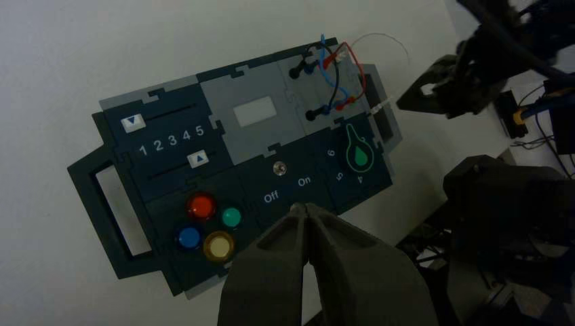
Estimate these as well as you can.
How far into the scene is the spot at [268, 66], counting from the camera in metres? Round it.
0.36
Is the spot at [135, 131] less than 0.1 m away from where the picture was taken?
no
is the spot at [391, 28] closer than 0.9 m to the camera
yes
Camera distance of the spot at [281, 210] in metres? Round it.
0.35
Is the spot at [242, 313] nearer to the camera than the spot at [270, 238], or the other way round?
spot at [242, 313]
